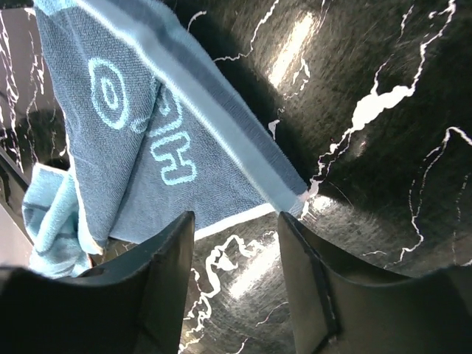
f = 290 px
**Question:** Would the hand remain short of the towel at pixel (x=166, y=141) following a 2 inches forward move along its axis? Answer yes or no.
**Answer:** yes

**Question:** Quick one: lateral offset from the jaws to the towel at pixel (x=166, y=141)? Use a full sentence.
**Answer:** The TCP must translate sideways to align with the towel at pixel (x=166, y=141), by 2.0 inches to the left.

